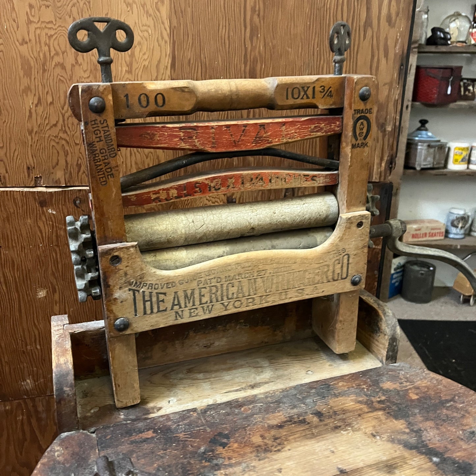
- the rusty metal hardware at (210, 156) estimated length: 25.4 cm.
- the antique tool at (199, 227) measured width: 36.0 cm.
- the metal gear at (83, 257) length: 9.7 cm.
